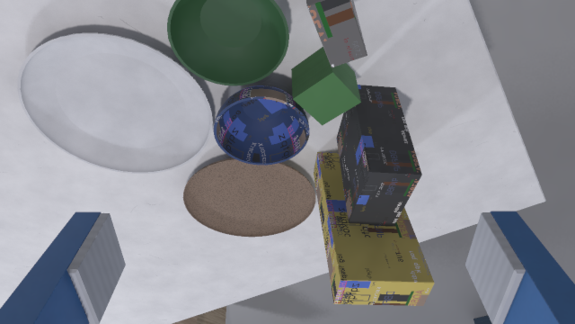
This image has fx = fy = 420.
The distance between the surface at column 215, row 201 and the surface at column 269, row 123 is 19.3 cm.
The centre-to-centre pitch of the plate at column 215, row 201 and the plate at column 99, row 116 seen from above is 23.6 cm.
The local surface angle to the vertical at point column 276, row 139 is 35°.
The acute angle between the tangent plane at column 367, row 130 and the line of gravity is 0°.
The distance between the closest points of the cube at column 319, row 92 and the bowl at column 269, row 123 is 0.6 cm.
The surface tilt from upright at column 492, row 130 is 90°.
